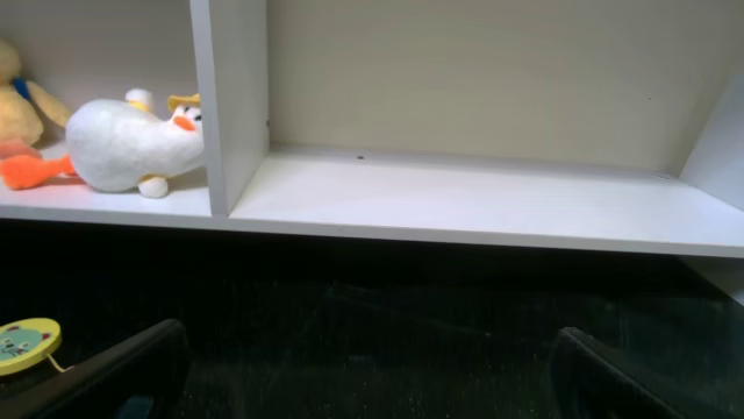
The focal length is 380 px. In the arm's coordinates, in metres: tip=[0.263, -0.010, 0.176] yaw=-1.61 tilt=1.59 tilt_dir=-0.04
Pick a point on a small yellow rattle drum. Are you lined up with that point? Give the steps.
Small yellow rattle drum: at (24, 345)
Where the gripper would land if lowered straight down: below the image
Error right in the image ≈ -0.263 m
Error up in the image ≈ 0.137 m
Image right, in the arm's axes = (cos(yaw), sin(yaw)) = (cos(-1.61), sin(-1.61)) = (-0.039, -0.999)
Image up, in the arm's axes = (-sin(yaw), cos(yaw)) = (0.999, -0.039)
Move = error right * image right + error up * image up = -0.263 * (-0.039, -0.999) + 0.137 * (0.999, -0.039) = (0.147, 0.257) m
Target = tip + move = (0.263, -0.010) + (0.147, 0.257) = (0.410, 0.247) m
Distance to move = sqrt(0.147^2 + 0.257^2) = 0.296 m
Lined up (within 0.02 m)? 0.296 >= 0.02, so no
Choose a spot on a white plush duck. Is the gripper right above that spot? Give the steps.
White plush duck: at (129, 147)
Where the gripper would land if lowered straight down: below the image
Error right in the image ≈ -0.201 m
Error up in the image ≈ 0.225 m
Image right, in the arm's axes = (cos(yaw), sin(yaw)) = (cos(-1.61), sin(-1.61)) = (-0.039, -0.999)
Image up, in the arm's axes = (-sin(yaw), cos(yaw)) = (0.999, -0.039)
Move = error right * image right + error up * image up = -0.201 * (-0.039, -0.999) + 0.225 * (0.999, -0.039) = (0.233, 0.192) m
Target = tip + move = (0.263, -0.010) + (0.233, 0.192) = (0.496, 0.182) m
Distance to move = sqrt(0.233^2 + 0.192^2) = 0.302 m
Lined up (within 0.02 m)? 0.302 >= 0.02, so no
